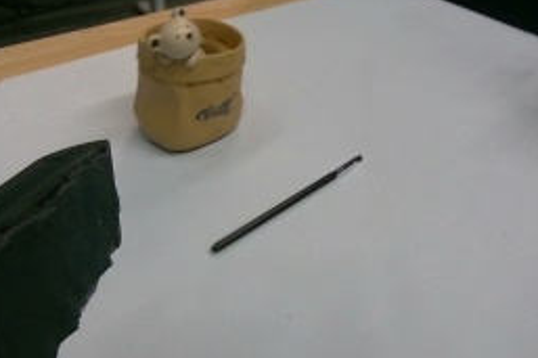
How wide is the tan pot located at (191, 91) from the gripper's point of view? Answer: 75 millimetres
For this image, determine the depth of the black brush located at (287, 204). Answer: 315 millimetres
Checking: how far is the black brush located at (287, 204) from the tan pot located at (191, 91)? Answer: 104 millimetres
